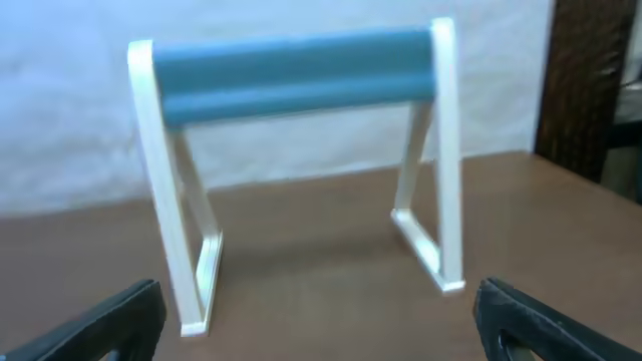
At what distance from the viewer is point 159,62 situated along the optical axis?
0.284m

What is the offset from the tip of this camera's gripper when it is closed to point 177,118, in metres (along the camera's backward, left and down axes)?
(-0.198, 0.130, -0.089)

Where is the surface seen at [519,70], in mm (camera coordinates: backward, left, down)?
(-633, -388, -219)

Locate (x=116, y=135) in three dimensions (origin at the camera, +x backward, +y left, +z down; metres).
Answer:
(-0.573, 0.355, -0.083)

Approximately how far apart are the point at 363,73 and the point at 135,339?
29.0 centimetres

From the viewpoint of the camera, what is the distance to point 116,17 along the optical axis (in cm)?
50.2

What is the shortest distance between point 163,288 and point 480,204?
0.485 m

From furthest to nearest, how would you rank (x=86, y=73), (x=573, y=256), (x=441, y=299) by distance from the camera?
(x=86, y=73), (x=573, y=256), (x=441, y=299)

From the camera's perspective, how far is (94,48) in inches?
20.28

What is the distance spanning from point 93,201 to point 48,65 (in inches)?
9.46

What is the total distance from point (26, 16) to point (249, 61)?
17.34 inches

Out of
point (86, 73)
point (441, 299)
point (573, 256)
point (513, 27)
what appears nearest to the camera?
point (441, 299)

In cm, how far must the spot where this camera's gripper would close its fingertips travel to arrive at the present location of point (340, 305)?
28.9

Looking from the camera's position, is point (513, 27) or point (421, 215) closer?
point (421, 215)

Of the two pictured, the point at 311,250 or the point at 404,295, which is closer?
the point at 404,295

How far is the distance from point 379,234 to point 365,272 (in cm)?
8.3

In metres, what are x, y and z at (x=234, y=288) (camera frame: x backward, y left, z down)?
(-0.403, 0.104, 0.129)

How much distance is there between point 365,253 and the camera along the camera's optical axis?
444 mm

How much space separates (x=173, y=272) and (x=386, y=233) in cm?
29.0

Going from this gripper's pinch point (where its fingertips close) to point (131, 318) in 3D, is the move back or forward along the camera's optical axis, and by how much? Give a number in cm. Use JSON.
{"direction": "back", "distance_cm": 1.9}

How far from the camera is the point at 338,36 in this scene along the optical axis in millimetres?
299

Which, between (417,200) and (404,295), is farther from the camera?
(417,200)

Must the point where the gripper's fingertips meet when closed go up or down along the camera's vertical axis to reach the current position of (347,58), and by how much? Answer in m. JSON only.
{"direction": "up", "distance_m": 0.147}

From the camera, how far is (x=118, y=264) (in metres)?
0.456

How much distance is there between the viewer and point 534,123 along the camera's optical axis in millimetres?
687

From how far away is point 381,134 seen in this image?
0.644 m

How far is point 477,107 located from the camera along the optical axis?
2.146 ft
